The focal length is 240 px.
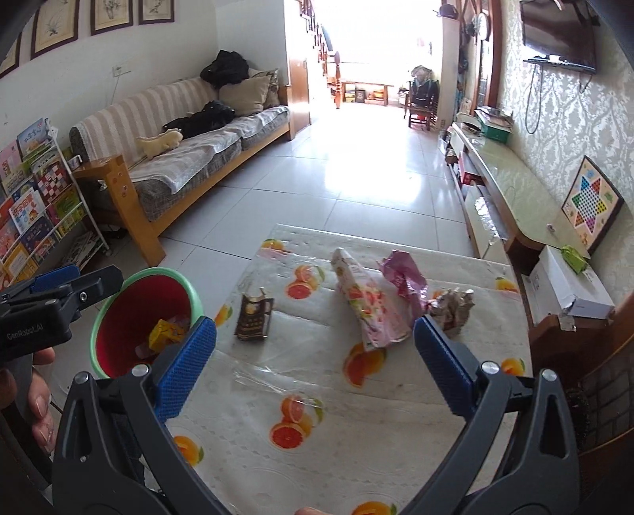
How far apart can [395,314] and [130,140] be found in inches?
67.88

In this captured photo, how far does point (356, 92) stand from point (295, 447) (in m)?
5.16

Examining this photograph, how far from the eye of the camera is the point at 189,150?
3.895 feet

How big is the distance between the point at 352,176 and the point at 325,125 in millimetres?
1472

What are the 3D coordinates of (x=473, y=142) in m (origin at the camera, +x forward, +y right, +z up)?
(1.176, 0.983, 0.654)

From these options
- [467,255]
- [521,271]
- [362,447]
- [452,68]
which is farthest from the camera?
[452,68]

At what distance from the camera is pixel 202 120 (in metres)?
1.44

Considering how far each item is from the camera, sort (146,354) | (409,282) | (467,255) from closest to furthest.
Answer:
(409,282)
(146,354)
(467,255)

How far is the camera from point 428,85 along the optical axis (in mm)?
2317

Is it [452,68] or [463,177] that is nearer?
[463,177]

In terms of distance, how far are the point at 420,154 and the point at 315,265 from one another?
2.08 metres

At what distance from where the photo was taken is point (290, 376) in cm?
29.0

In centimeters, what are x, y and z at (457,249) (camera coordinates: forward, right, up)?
(107.8, 71.7, -0.6)

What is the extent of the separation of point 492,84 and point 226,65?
7.743 feet

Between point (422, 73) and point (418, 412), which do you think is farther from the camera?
point (422, 73)

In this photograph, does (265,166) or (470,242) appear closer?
(470,242)

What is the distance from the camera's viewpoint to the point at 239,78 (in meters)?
1.71

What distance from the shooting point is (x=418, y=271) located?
1.212 feet

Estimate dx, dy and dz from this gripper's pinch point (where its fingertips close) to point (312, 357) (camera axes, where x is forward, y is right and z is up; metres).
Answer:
(0.181, -0.005, -0.113)

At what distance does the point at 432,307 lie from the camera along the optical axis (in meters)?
0.31

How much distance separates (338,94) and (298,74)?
64.23 inches

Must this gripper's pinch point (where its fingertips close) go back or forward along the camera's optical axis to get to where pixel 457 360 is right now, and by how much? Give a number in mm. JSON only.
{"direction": "back", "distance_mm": 59}

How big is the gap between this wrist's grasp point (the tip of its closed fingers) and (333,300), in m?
0.26

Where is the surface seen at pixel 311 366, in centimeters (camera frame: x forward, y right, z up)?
(30.1, -0.5, -15.9)

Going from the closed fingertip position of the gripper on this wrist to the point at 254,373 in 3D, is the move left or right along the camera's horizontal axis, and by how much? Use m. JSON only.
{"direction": "left", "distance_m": 0.084}

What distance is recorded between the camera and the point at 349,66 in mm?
3626

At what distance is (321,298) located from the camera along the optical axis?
1.261 ft
